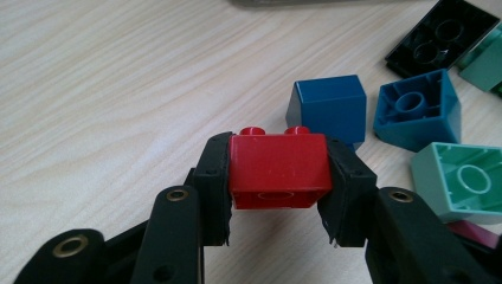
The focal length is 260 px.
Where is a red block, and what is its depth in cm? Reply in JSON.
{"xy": [280, 179], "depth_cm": 8.1}
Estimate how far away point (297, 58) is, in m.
0.17
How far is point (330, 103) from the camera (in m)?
0.12
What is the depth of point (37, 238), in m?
0.12
